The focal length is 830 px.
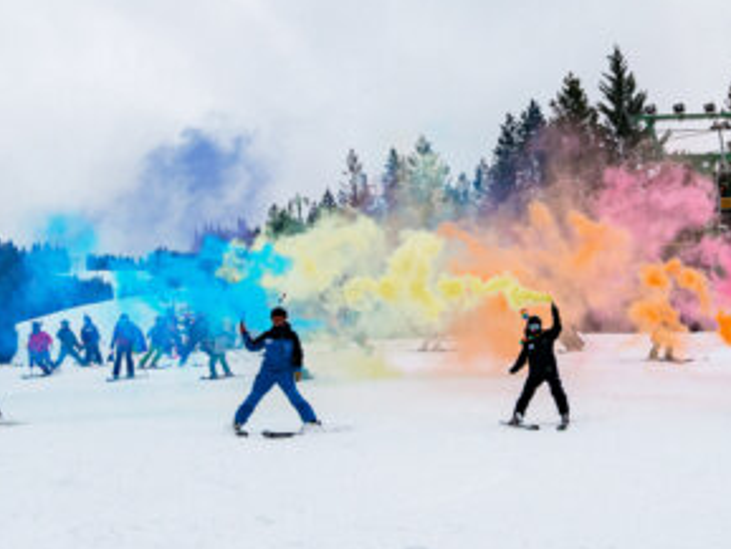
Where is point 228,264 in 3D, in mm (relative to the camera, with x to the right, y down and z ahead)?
(-3914, -326, 24638)

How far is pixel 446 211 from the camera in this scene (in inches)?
2225

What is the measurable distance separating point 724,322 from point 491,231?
6456mm

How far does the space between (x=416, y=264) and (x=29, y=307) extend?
5358 centimetres

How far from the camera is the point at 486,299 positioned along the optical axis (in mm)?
21551

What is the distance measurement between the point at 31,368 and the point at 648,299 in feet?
79.2

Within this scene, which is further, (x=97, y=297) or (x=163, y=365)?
(x=97, y=297)

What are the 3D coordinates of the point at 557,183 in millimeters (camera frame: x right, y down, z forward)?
(12878, -6072, 54056)

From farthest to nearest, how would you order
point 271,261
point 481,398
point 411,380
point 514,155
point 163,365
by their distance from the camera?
point 514,155 → point 163,365 → point 271,261 → point 411,380 → point 481,398

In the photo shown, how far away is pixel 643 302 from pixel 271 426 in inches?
486

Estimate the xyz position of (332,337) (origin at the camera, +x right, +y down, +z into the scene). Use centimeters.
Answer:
(-92, 185, 2497)

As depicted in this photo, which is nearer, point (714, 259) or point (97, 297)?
point (714, 259)

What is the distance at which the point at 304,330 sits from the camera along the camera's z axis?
24.8 meters

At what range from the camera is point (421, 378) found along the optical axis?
64.9 feet

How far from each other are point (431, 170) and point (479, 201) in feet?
27.7

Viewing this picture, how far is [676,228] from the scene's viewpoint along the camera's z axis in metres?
25.8

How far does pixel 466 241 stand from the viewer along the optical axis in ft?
69.1

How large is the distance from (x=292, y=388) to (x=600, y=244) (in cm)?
1235

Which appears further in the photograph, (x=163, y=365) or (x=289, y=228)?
(x=163, y=365)

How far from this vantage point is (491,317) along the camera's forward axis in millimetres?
22396

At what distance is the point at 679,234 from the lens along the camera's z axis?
93.5ft

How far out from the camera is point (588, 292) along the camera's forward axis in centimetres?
2188

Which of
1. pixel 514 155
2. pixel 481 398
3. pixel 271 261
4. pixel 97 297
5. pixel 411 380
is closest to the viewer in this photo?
pixel 481 398
